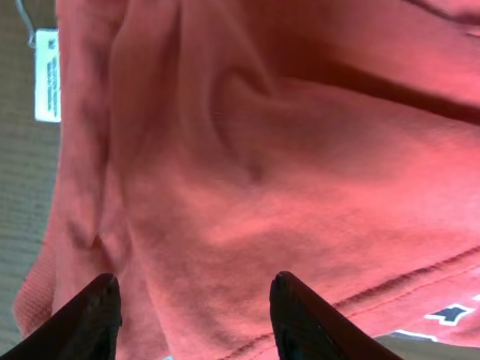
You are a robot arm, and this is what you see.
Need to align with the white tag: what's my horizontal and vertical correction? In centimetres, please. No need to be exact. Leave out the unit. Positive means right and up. [-5, 5]
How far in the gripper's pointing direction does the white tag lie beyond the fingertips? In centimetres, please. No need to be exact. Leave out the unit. 6
